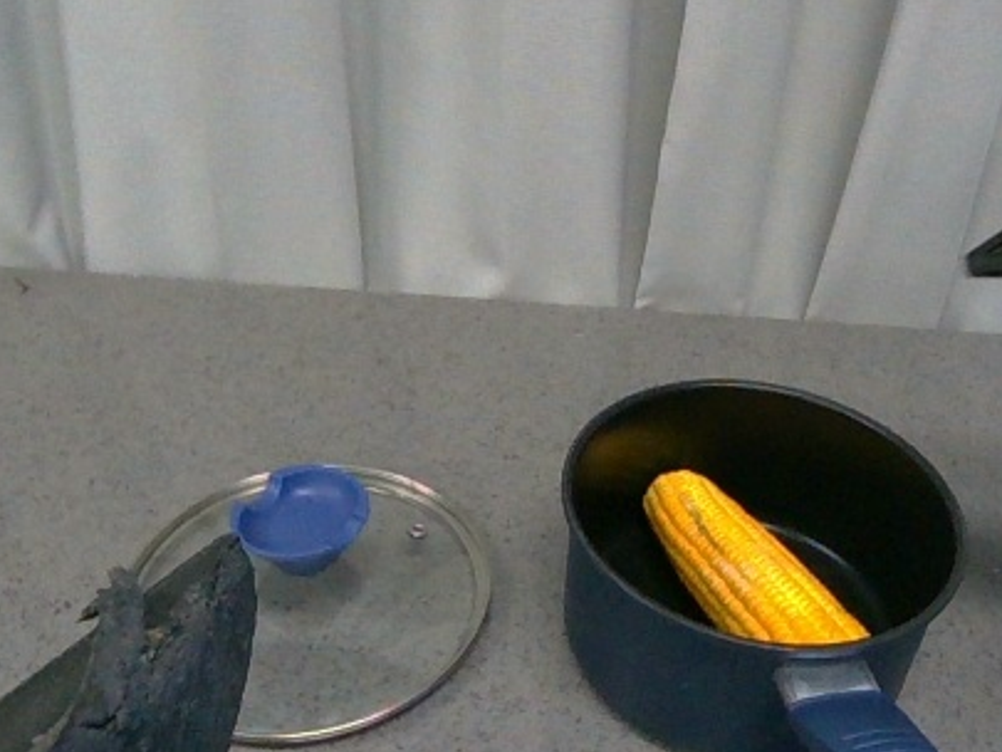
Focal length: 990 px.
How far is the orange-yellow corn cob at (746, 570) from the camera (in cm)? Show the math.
True size: about 4.5 cm
Endpoints: (706, 611), (778, 540)
Size in pixels = sqrt((778 - 706)^2 + (611 - 540)^2) = 101 px
Depth = focal length * true size / size in pixels = 990 * 4.5 / 101 = 44.1 cm
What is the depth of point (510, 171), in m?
0.657
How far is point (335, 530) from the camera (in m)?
0.440
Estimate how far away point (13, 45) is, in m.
0.644
